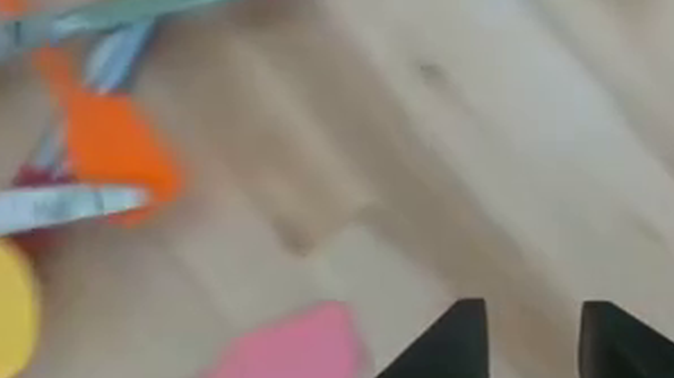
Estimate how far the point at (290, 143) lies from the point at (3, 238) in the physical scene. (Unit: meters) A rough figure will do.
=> 0.13
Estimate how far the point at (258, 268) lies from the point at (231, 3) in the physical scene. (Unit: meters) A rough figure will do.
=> 0.13
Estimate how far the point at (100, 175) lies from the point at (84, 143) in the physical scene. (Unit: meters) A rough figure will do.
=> 0.02
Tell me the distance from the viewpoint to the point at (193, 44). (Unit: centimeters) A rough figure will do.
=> 37
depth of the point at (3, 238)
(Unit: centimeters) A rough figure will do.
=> 36
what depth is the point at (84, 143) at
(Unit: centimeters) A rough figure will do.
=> 34
